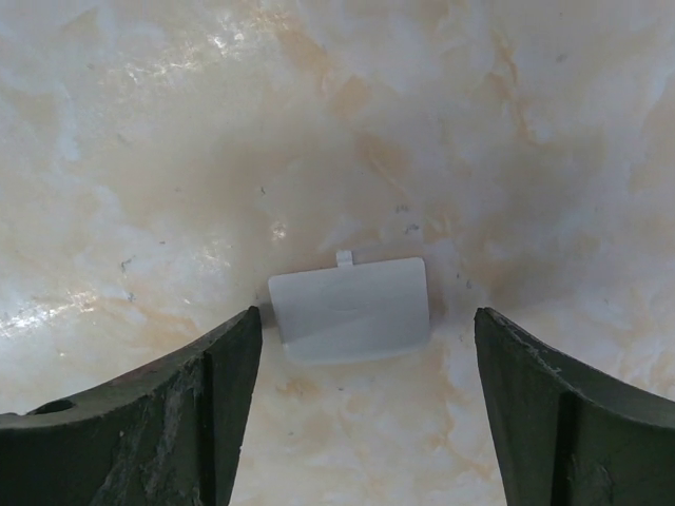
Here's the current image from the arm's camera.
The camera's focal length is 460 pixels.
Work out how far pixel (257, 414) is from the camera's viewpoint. 17.4 centimetres or so.
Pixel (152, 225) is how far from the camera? Approximately 14.0 centimetres.
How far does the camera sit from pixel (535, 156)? I'd estimate 12.7 centimetres.
